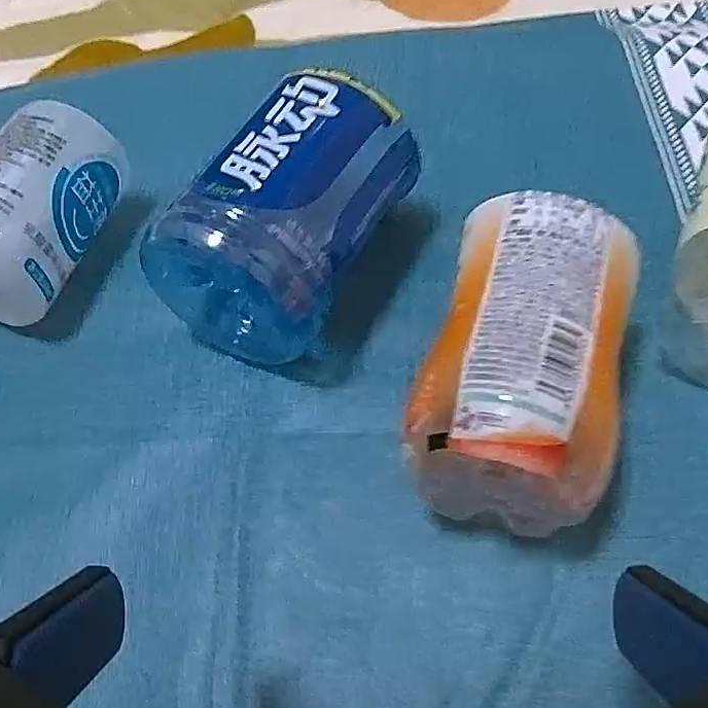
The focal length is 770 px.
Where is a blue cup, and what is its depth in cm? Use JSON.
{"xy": [286, 240], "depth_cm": 21.8}
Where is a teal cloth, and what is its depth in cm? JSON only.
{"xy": [199, 482], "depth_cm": 24.8}
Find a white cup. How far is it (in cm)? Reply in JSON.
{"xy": [29, 229], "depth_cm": 25.2}
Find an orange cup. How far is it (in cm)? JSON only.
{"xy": [523, 358], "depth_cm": 18.9}
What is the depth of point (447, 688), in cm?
20.8
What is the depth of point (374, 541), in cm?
23.1
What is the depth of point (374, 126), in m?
0.240
